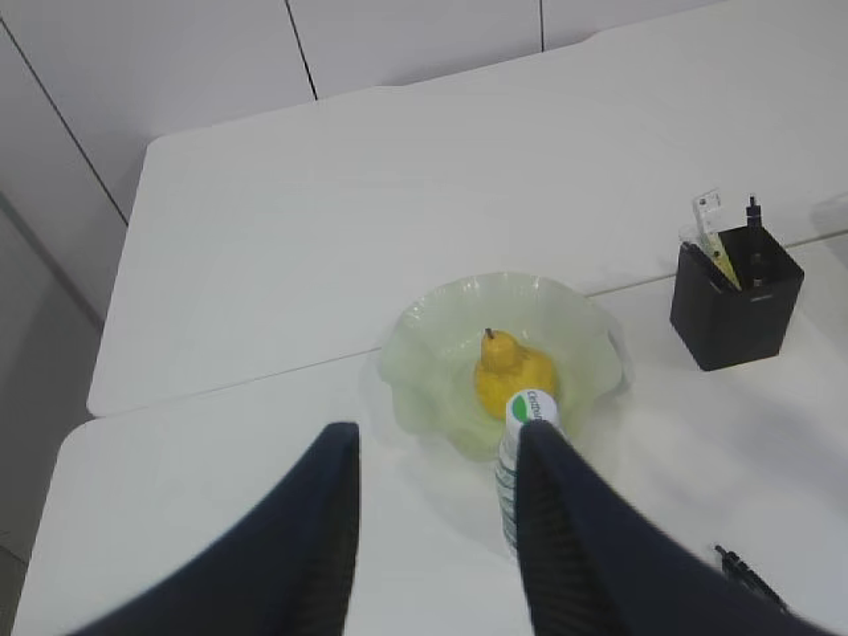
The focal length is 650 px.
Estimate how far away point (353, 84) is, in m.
1.115
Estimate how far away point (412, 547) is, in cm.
53.0
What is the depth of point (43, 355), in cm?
121.6
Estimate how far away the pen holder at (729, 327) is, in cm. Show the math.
Real span ≈ 11.7 cm
Edges: (672, 311), (802, 281)
Span in pixels = √((802 − 672)² + (311 − 281)²) = 133 px
Depth = focal length × real span ÷ span in pixels = 650 × 11.7 ÷ 133 = 57.2 cm
